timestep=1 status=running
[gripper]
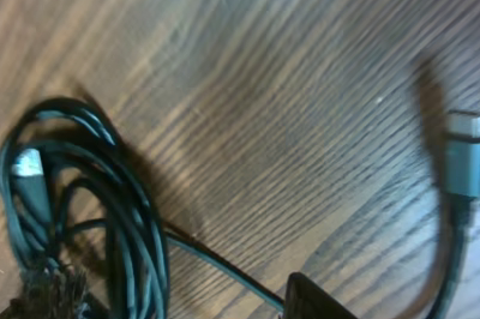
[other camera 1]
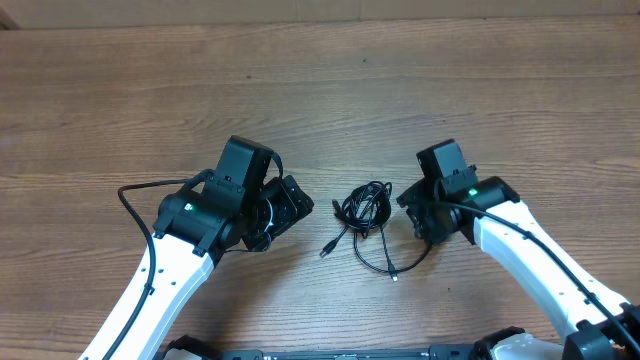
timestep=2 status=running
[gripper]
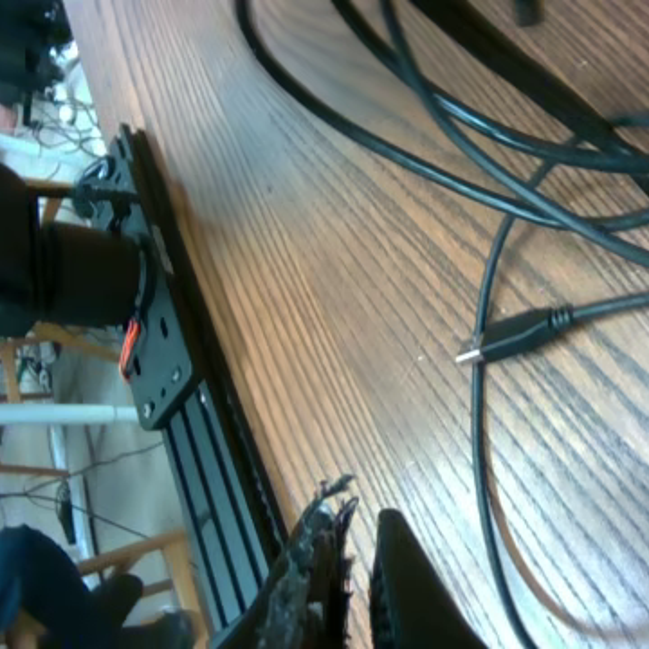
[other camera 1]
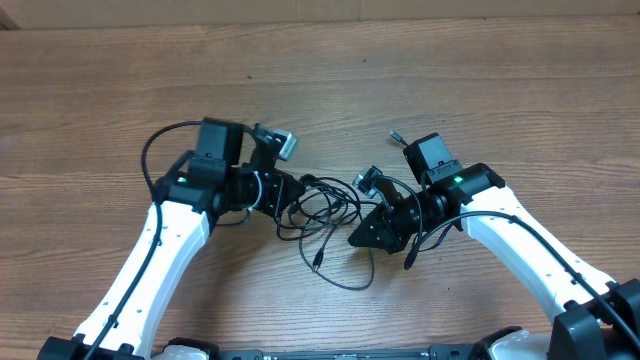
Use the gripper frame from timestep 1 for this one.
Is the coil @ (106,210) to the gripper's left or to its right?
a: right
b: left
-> b
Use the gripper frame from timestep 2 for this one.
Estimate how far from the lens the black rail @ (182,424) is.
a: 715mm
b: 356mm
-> b
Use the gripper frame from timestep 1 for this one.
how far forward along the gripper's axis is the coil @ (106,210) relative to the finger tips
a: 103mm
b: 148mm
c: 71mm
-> c
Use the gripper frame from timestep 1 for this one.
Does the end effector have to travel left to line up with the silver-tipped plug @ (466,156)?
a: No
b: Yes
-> a
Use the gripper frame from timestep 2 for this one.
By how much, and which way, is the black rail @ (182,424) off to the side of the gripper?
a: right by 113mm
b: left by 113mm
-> b
